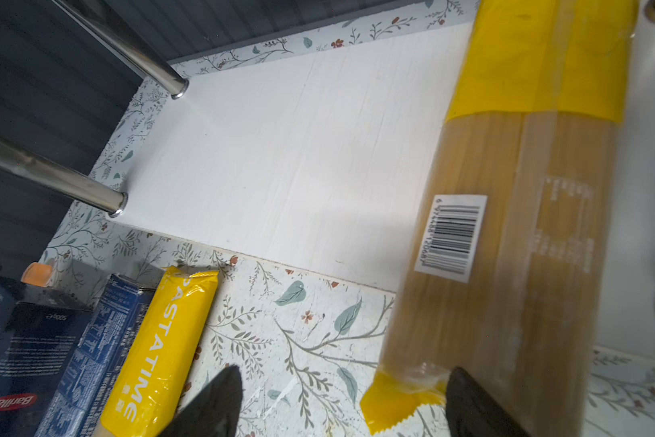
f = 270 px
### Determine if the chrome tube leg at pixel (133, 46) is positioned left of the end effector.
Yep

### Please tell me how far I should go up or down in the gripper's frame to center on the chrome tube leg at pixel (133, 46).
Up by 125 mm

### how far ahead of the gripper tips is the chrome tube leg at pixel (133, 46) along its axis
295 mm

